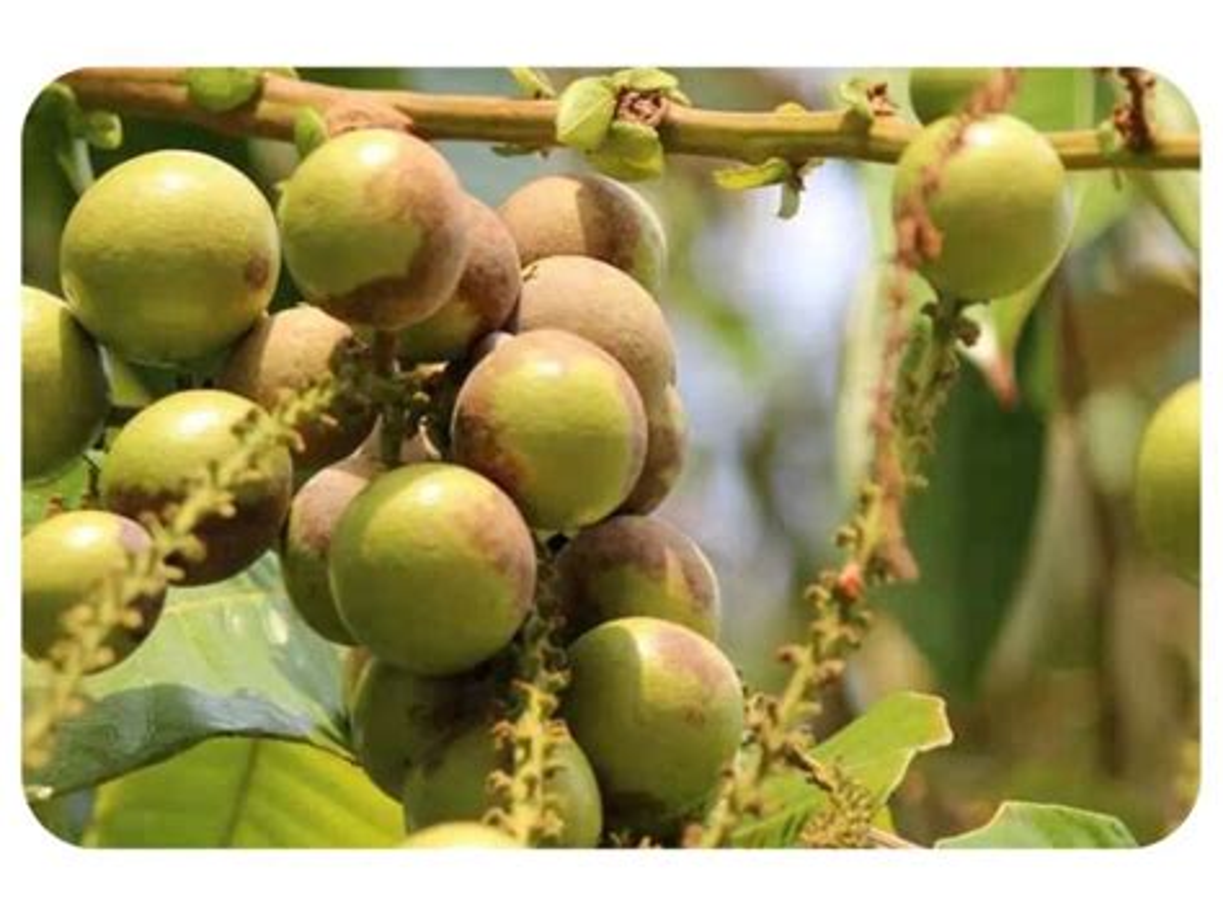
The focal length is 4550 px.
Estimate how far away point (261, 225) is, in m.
0.711
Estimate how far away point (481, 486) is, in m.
0.677
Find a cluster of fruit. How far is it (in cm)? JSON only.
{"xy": [452, 486], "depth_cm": 67.5}
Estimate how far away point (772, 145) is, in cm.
72.1
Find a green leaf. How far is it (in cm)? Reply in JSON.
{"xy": [971, 530], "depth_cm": 96.6}
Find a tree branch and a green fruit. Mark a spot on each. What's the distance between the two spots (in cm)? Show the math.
Tree branch: at (543, 122), depth ~ 72.5 cm
Green fruit: at (171, 256), depth ~ 70.2 cm
Offset in the image plane ~ 6.1 cm
Depth offset = 72.5 - 70.2 = 2.3 cm
Distance = sqrt(offset in the image plane**2 + depth offset**2) = sqrt(6.1**2 + 2.3**2) = 6.5 cm
